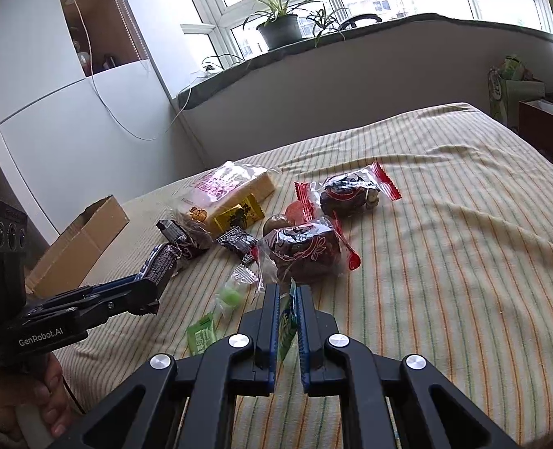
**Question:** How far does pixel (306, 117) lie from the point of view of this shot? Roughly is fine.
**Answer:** Roughly 75 centimetres.

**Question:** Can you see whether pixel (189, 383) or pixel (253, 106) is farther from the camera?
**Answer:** Pixel (253, 106).

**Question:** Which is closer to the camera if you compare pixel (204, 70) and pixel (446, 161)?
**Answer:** Pixel (446, 161).

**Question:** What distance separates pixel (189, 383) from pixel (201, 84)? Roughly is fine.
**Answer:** Roughly 90 centimetres.

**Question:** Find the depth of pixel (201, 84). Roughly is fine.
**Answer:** Roughly 75 centimetres.

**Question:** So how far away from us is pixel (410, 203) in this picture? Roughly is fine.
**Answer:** Roughly 19 centimetres.

